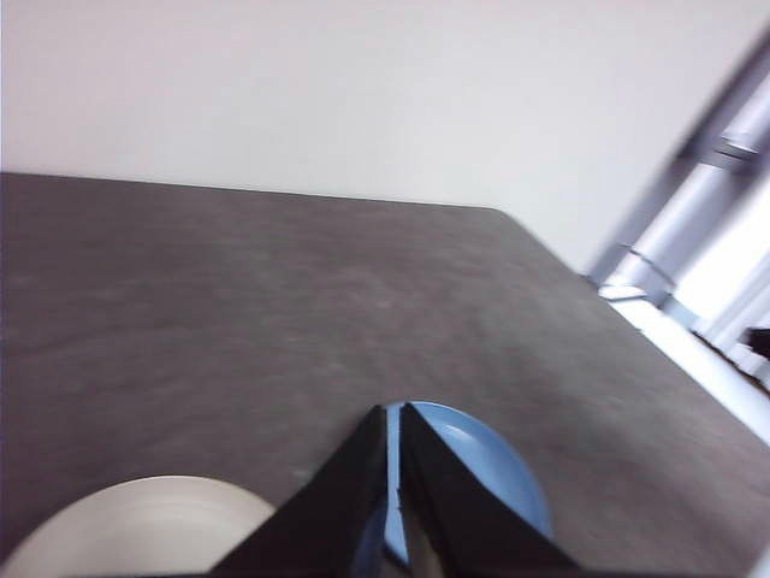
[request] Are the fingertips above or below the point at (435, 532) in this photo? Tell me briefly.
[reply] In the photo, the fingertips are above the point at (435, 532).
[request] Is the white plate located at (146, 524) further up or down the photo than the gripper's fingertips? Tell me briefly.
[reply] In the photo, the white plate located at (146, 524) appears further down.
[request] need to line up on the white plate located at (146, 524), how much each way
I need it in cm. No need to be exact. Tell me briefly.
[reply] 18 cm left and 23 cm down, roughly.
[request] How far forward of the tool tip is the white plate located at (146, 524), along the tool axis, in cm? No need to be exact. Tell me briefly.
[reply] 21 cm ahead.
